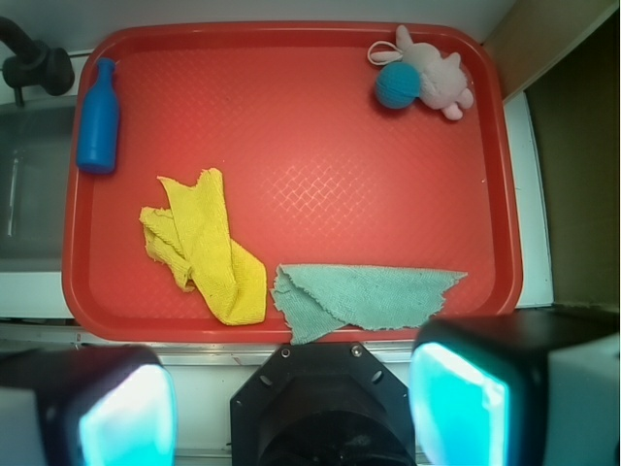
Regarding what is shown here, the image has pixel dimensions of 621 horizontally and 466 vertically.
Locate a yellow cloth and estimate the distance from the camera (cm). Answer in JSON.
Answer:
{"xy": [204, 249], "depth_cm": 28.8}

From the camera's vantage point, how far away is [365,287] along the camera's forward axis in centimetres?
28.9

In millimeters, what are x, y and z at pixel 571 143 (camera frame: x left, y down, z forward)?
(-259, -89, 276)

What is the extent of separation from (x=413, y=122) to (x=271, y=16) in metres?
0.178

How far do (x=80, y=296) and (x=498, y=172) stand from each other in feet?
1.335

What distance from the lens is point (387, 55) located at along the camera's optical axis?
307mm

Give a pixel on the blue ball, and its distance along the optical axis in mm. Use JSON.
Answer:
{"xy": [396, 85], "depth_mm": 278}

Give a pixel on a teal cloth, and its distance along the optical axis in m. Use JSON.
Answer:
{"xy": [365, 296], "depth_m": 0.289}

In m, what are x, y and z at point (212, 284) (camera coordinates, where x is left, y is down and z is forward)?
(0.073, 0.042, 0.283)

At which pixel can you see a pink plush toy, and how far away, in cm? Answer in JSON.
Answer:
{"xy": [439, 76], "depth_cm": 28.4}

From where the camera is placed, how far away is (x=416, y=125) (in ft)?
1.021

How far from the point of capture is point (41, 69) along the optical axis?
0.284m

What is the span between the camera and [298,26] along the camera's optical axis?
30.9 cm

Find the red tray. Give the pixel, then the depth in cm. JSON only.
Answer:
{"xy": [320, 126], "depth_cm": 31.0}

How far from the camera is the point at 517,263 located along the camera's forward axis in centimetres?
28.9

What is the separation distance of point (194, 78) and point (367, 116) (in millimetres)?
176

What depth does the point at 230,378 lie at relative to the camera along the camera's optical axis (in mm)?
288

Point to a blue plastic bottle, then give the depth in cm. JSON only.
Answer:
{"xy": [98, 116], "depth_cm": 28.6}

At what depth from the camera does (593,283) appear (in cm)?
26.3

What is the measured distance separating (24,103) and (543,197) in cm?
55.5
